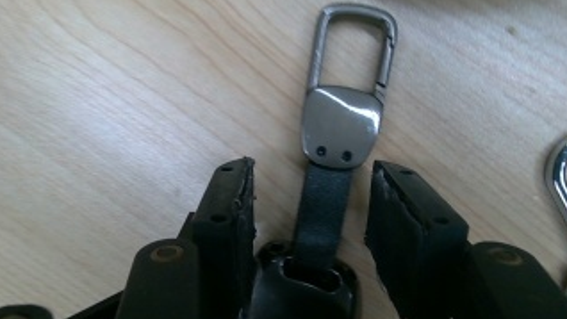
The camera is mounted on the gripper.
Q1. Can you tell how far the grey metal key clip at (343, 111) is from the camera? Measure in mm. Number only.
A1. 85

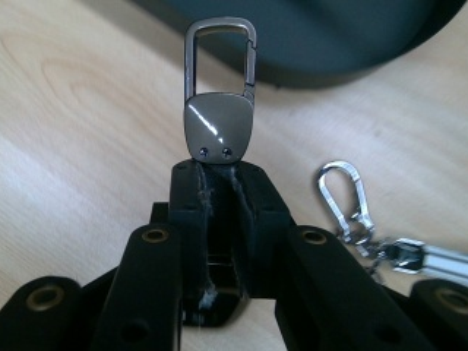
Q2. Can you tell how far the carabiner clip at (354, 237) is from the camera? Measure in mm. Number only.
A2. 168

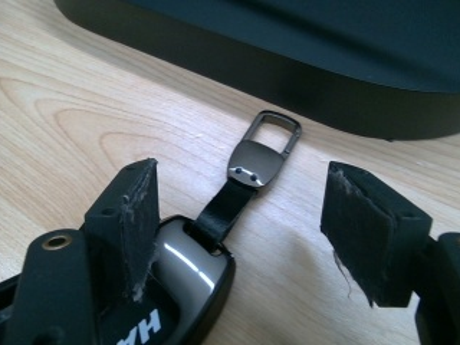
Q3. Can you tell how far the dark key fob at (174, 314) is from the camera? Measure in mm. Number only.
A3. 81

